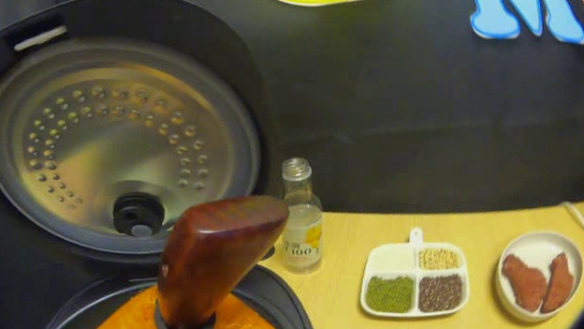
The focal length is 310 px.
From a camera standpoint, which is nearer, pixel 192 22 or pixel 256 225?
pixel 256 225

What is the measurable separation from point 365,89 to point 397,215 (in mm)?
273

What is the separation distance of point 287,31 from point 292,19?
28 millimetres

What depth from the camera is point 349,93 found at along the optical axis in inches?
21.18

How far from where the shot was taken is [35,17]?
84 millimetres

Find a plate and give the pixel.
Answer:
(539,275)

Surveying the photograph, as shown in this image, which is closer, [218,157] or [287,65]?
[218,157]

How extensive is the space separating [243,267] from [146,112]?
11.5 cm

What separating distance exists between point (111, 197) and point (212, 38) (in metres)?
0.14

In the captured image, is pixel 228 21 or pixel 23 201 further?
pixel 228 21

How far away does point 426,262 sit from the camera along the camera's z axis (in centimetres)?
40.8

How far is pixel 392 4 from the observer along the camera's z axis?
0.45 m

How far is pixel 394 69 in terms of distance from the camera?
0.51m

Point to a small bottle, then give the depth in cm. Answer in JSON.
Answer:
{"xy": [301, 225], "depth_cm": 40.2}

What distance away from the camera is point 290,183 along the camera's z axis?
1.289ft

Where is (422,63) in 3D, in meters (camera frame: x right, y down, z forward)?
(0.258, -0.197, 0.490)

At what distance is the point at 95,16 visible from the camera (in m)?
0.10

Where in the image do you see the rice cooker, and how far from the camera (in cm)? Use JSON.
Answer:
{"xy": [109, 132], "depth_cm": 15.0}

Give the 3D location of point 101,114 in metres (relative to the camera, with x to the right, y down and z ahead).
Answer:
(-0.104, -0.032, 0.141)

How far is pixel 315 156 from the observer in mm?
602

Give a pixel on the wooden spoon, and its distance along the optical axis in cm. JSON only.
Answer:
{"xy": [213, 254], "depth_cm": 7.5}
